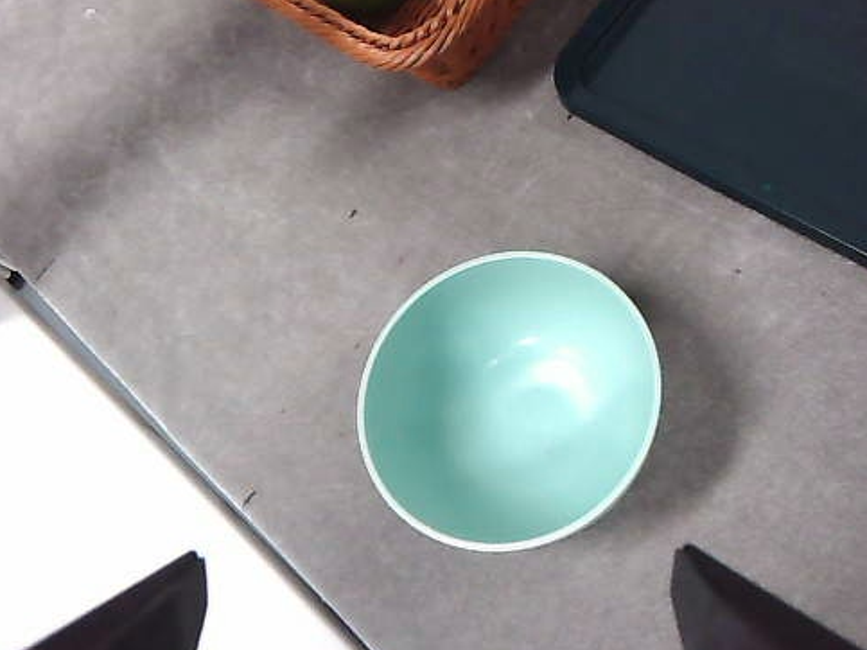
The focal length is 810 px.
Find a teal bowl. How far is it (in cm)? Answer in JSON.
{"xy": [507, 399], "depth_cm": 36.2}
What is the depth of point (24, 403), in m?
0.472
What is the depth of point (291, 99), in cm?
47.5
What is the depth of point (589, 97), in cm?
39.7
